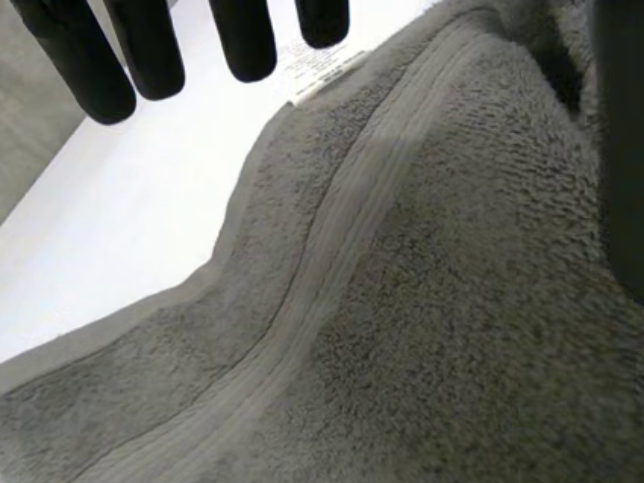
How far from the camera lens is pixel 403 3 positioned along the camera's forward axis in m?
0.455

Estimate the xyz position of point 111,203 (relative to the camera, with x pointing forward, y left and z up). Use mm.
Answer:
(498, 177, 32)

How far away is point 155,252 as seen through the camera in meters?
0.409

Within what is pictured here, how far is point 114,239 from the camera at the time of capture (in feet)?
1.488

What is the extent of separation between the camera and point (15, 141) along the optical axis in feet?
2.157

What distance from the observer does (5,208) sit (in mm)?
658

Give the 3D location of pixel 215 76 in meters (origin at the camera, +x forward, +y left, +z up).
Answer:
(0.536, 0.097, 0.151)

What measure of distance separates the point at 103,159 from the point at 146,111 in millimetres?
63

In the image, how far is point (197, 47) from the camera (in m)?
0.607

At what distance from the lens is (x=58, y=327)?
419 mm

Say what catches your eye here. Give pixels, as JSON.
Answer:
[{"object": "towel", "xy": [440, 347]}]

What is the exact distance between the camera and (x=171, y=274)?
1.264 ft

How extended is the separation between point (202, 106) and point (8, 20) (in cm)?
29.5
